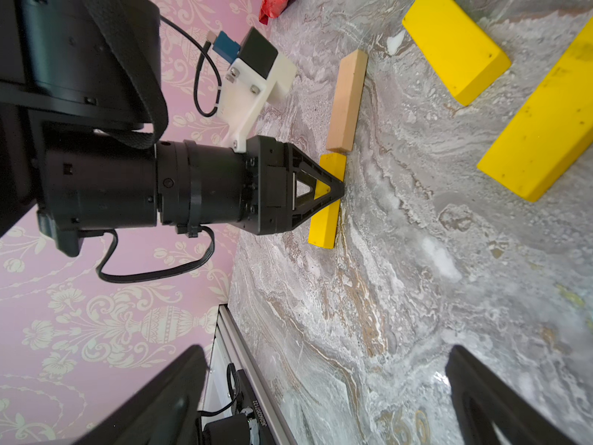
Lining up with the end yellow block at pixel (x=462, y=53) — what's the left/right and up/down move for the gripper in inches? Answer in JSON. Positive means right and up.
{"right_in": 3.3, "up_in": 4.1}
Lining up with the plain tan wooden block at pixel (x=353, y=65) — what's the left/right and up/down move for the gripper in inches? Answer in JSON. Positive means right and up.
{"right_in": 1.1, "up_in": 4.1}
Distance from the jaw tips to the end yellow block at pixel (x=462, y=53) along the approach axis in inches? Answer in JSON.
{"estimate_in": 4.6}
I'd like the distance from the camera to the plain tan wooden block at pixel (x=353, y=65). [inches] Answer in JSON.
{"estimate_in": 9.5}
